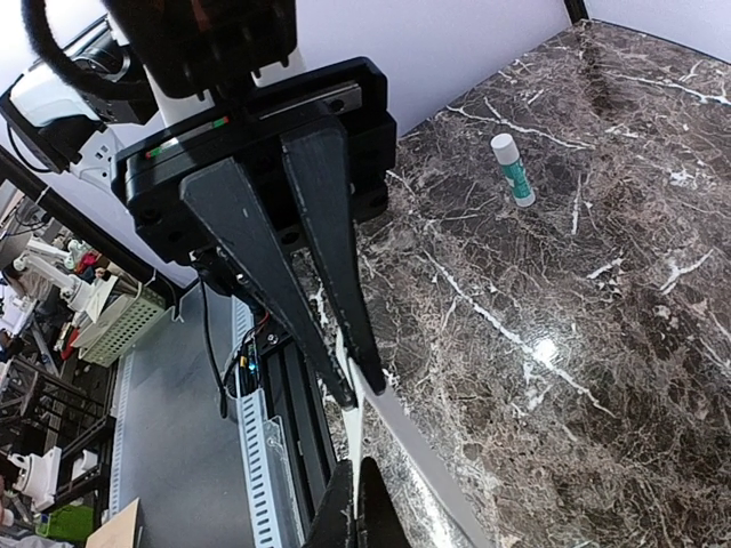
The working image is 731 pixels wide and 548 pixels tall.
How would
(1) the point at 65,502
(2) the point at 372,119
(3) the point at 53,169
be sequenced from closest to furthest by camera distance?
(2) the point at 372,119, (3) the point at 53,169, (1) the point at 65,502

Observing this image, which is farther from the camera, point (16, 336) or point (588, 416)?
point (16, 336)

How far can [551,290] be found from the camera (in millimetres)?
334

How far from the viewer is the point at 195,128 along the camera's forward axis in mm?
113

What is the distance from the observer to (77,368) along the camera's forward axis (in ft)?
9.453

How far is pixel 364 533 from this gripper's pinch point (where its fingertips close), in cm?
3.3

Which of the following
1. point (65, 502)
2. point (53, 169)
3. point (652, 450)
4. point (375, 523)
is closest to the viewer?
point (375, 523)

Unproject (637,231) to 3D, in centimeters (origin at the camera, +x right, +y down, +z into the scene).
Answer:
(27.2, -4.2, 30.7)

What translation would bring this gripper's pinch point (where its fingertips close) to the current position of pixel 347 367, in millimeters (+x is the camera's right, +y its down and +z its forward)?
(-2, -26, 15)

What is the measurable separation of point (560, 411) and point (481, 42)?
2.014 feet

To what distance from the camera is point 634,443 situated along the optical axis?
220 millimetres

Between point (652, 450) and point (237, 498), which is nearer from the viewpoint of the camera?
point (652, 450)

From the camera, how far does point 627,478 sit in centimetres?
20.9

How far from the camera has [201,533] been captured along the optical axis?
38.8 centimetres

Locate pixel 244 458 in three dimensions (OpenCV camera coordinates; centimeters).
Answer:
(-13.2, 22.0, 42.4)

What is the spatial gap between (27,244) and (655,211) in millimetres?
1447

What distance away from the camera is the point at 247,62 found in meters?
0.079

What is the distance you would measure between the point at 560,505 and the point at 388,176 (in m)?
0.492

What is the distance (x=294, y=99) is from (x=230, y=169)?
3.6cm

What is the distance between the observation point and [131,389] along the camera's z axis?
68.7 cm

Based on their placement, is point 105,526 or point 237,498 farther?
point 105,526

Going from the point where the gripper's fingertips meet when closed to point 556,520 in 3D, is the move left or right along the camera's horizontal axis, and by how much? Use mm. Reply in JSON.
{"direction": "right", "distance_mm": 148}

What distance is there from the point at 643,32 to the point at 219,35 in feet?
2.437

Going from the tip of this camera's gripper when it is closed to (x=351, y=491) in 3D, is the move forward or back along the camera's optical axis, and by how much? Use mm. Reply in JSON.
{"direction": "back", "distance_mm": 18}

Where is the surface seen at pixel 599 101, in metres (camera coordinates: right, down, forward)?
(0.328, -0.233, 0.420)

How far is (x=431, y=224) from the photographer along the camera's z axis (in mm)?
475

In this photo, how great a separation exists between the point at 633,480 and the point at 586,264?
19.9 cm
